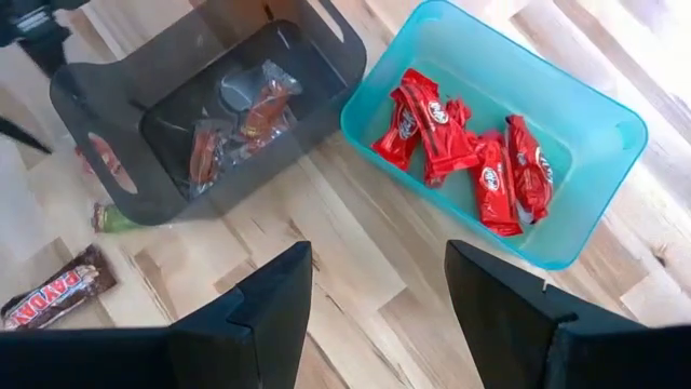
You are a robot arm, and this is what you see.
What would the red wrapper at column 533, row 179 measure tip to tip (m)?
0.087
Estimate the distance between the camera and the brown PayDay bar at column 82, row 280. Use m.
0.290
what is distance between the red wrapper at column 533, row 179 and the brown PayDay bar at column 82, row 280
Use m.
0.380
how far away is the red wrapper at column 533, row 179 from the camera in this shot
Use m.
0.277
